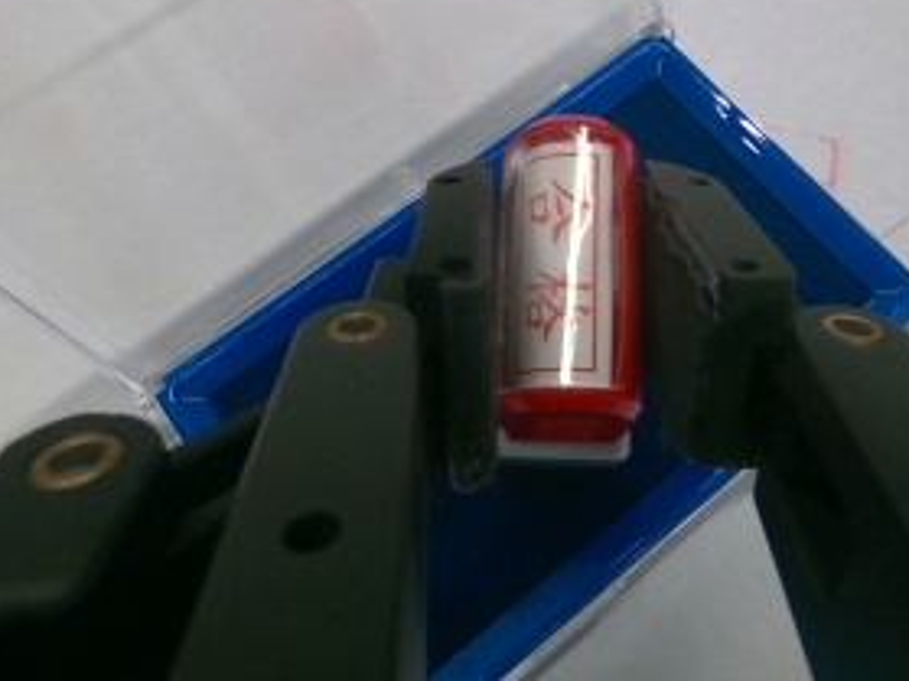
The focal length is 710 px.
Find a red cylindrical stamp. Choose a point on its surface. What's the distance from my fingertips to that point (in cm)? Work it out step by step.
Where the fingertips would meet: at (549, 259), depth ~ 10.8 cm
Red cylindrical stamp: at (568, 229), depth ~ 10.2 cm
Forward = object depth - fingertip depth = 10.2 - 10.8 = -0.6 cm
Right of the fingertips ~ 0.3 cm
Down from the fingertips ~ -0.4 cm
Distance = sqrt(forward**2 + right**2 + down**2) = sqrt((-0.6)**2 + 0.3**2 + (-0.4)**2) = 0.8 cm
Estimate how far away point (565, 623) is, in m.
0.123
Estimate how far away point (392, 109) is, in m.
0.175
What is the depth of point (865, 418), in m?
0.064
